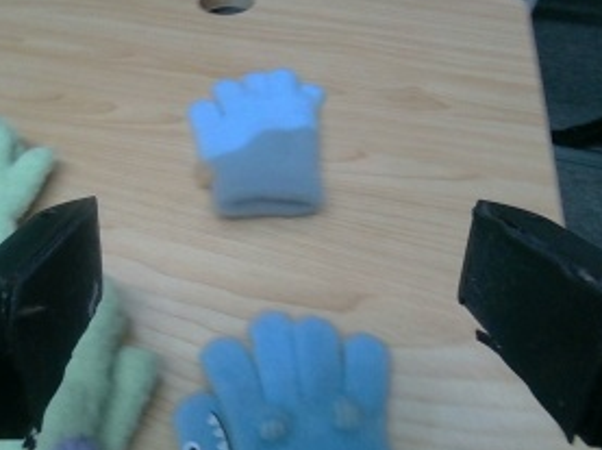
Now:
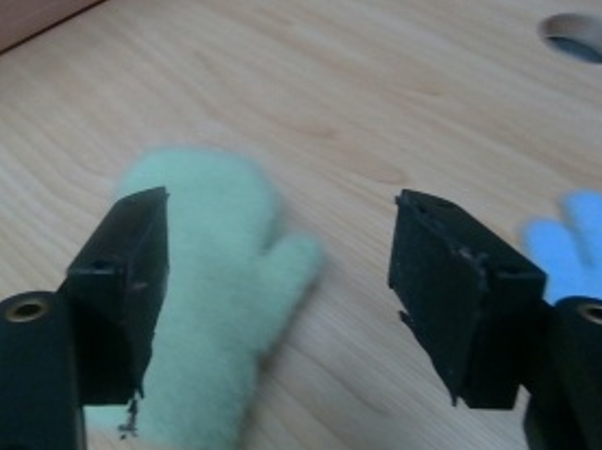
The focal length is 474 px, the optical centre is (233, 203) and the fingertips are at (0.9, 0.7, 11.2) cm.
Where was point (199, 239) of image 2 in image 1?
out of view
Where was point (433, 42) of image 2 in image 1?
[128, 26]
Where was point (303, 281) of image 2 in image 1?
[40, 170]
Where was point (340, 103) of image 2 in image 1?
[64, 77]
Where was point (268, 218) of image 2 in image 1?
[8, 141]
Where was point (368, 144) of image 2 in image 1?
[86, 95]
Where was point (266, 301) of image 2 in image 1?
[14, 187]
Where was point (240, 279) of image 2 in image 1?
out of view
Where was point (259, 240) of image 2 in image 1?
[4, 155]
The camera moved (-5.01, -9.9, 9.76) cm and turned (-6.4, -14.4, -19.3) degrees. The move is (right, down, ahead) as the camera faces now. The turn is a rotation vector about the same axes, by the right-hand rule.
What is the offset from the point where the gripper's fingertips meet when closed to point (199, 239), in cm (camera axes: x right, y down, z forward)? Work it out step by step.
In image 1: out of view, so can't triangulate
Depth ≈ 18.1 cm
Right of the camera = (x - centre x) * depth / focal length = (199 - 233) * 18.1 / 474 = -1.3 cm
Down from the camera = (y - centre y) * depth / focal length = (239 - 203) * 18.1 / 474 = 1.4 cm
From the fingertips = (right, down, depth) - fingertips = (-1.3, 1.4, 18.1) - (0.9, 0.7, 11.2) = (-2.2, 0.7, 6.9) cm
Would closing now pinch that exact spot? no
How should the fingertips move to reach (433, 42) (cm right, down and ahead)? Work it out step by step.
In image 1: (128, 26)
Lens distortion: small
Without the rotation = (128, 26) rotated by (6.4, 14.4, 19.3) degrees = (320, -41)
Shift in x = 320 - 433 = -113 px
Pixels from centre = 320 - 233 = 87 px
Depth = (focal length * move right - pixels from centre * move ahead) / shift = (474 * (-5.01) - 87 * 9.76) / (-113) = (-2374.74 - 849.12) / (-113) = -3223.86 / (-113) = 28.5 cm
Right of the camera = (x - centre x) * depth / focal length = (433 - 233) * 28.5 / 474 = 12.0 cm
Down from the camera = (y - centre y) * depth / focal length = (42 - 203) * 28.5 / 474 = -9.7 cm
From the fingertips = (right, down, depth) - fingertips = (12.0, -9.7, 28.5) - (0.9, 0.7, 11.2) = (11.1, -10.4, 17.3) cm
Would closing now pinch that exact spot? no
